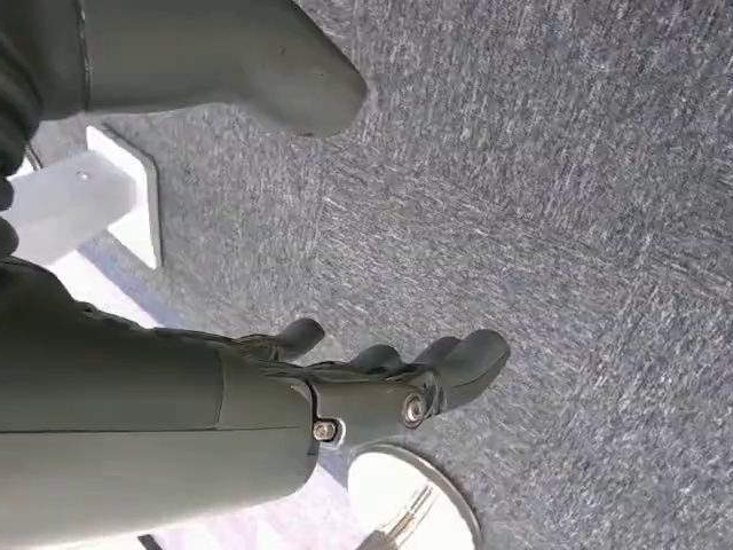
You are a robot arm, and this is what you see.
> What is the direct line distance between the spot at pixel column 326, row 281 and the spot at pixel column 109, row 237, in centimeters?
74.8
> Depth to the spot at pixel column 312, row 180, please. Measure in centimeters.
80.8
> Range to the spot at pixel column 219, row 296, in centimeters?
107.8
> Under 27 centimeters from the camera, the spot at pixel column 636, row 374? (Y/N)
N
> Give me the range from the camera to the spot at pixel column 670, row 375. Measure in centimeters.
56.5
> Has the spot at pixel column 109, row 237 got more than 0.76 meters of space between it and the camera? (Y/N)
Y
